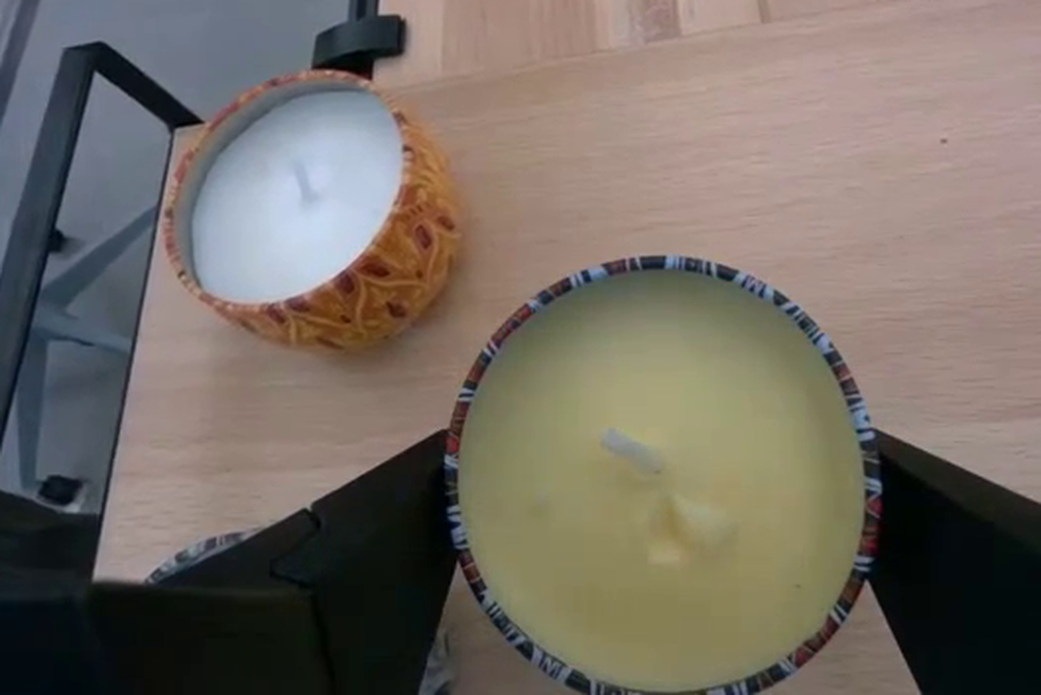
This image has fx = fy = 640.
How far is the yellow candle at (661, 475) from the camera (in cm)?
8.5
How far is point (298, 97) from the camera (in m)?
0.138
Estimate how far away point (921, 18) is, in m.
0.152
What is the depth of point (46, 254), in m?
0.146
